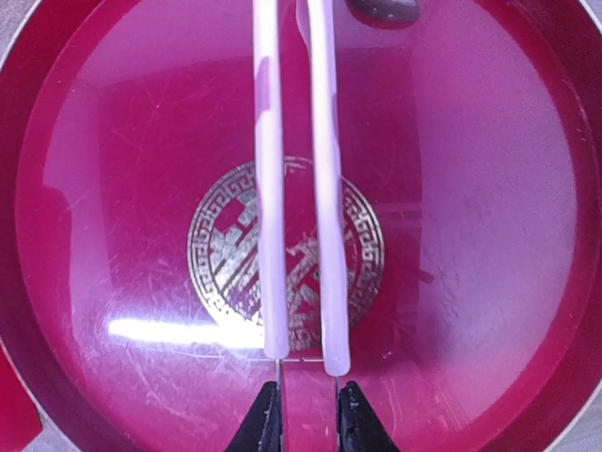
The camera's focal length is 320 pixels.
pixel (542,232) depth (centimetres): 10
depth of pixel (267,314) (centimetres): 11
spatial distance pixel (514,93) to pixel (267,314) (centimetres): 12
